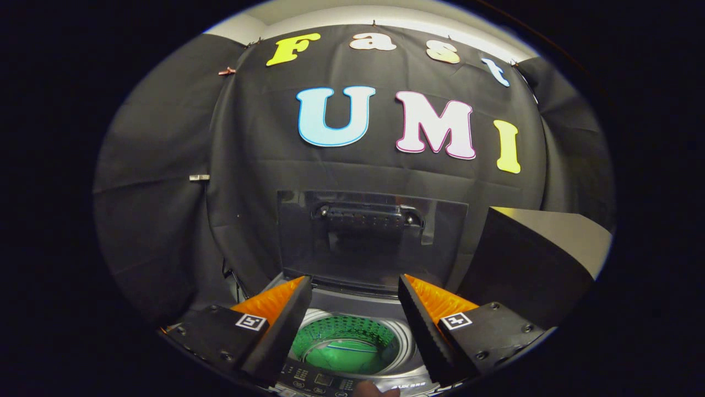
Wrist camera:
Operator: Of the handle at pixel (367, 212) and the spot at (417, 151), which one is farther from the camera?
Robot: the spot at (417, 151)
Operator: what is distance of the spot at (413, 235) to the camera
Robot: 29.0 centimeters
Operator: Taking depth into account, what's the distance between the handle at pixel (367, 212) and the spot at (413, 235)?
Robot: 9.1 centimeters
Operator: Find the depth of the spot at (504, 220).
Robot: 20.2 centimeters
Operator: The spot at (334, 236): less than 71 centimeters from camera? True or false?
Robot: true
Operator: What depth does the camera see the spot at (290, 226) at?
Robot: 32.4 centimeters
